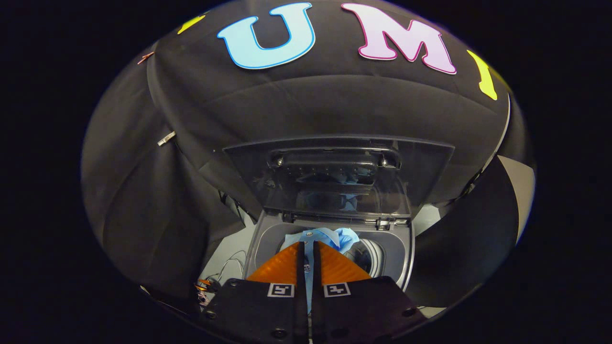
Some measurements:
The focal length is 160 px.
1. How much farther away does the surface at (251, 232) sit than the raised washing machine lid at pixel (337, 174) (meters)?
Looks like 1.001m.
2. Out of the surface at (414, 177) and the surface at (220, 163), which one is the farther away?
the surface at (220, 163)
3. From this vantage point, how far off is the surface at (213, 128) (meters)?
Roughly 0.541m from the viewpoint.
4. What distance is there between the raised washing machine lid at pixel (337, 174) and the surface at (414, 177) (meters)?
Roughly 0.108m.
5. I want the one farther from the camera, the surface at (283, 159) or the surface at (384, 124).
The surface at (384, 124) sits farther back.
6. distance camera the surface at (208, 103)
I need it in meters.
0.438m from the camera.
